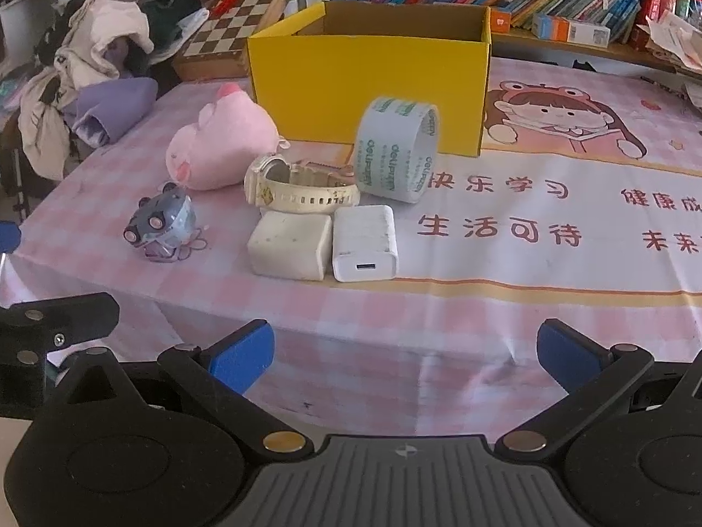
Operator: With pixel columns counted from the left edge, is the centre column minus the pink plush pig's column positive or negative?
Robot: Positive
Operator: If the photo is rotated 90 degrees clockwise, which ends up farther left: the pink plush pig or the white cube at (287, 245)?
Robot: The white cube
